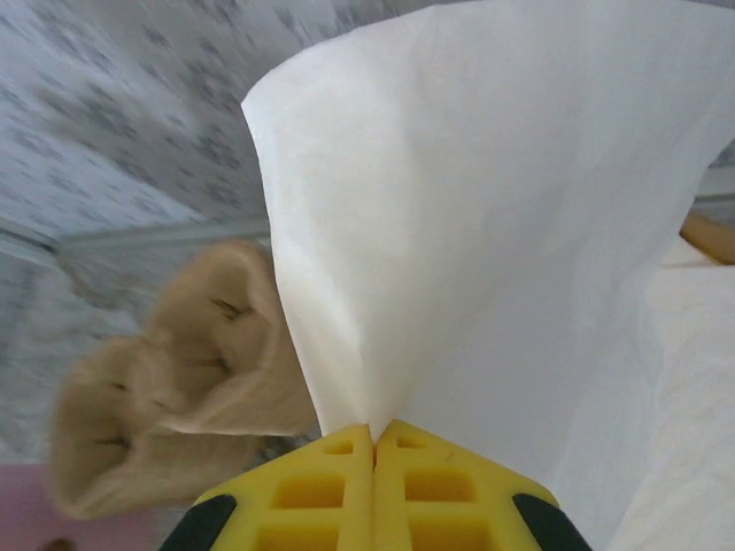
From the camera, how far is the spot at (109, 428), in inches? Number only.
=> 13.2
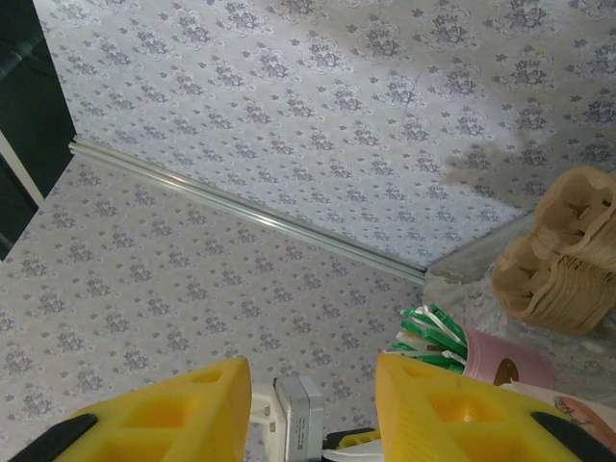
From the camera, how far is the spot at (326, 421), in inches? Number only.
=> 33.0
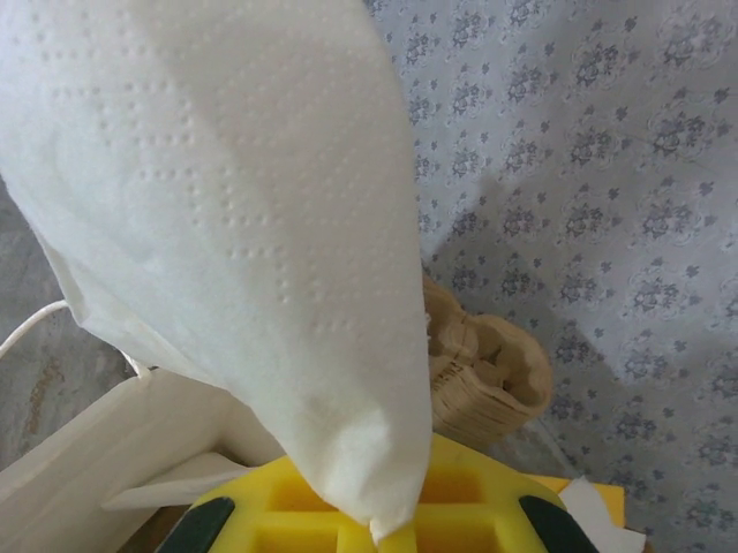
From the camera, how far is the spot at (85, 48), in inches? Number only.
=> 1.8
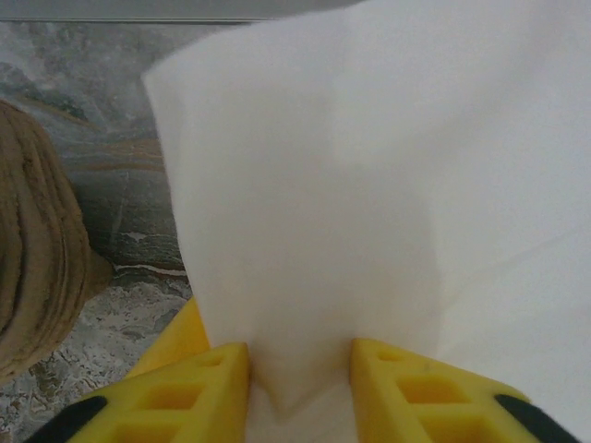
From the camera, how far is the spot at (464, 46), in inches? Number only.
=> 3.4
